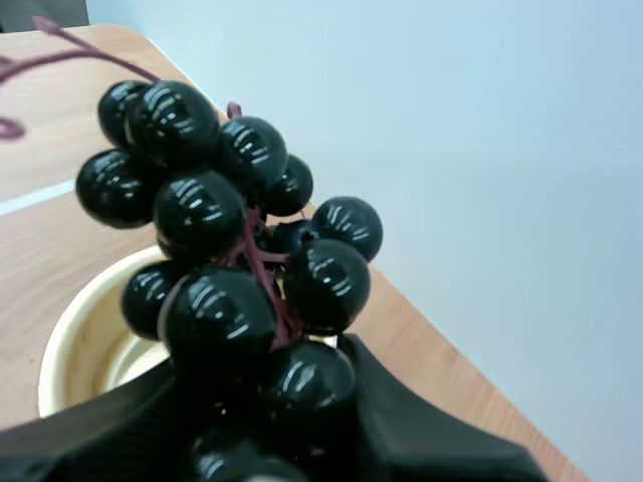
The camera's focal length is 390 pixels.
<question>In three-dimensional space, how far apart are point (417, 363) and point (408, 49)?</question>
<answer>263 mm</answer>
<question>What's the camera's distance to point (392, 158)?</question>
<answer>337 mm</answer>
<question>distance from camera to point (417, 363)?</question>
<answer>358 mm</answer>
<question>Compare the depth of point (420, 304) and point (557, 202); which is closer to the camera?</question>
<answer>point (557, 202)</answer>
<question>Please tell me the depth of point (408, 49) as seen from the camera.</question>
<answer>284 mm</answer>
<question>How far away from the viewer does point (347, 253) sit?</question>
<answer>98 mm</answer>
